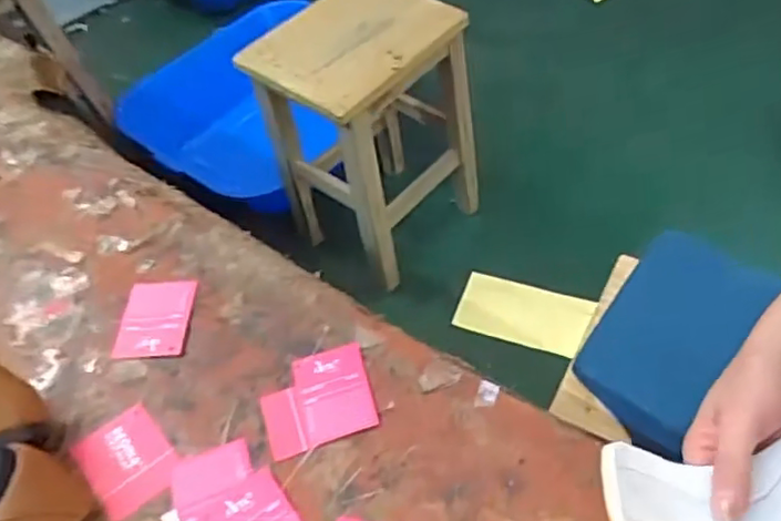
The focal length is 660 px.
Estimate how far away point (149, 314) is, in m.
0.554
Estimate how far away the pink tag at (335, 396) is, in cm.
51.9
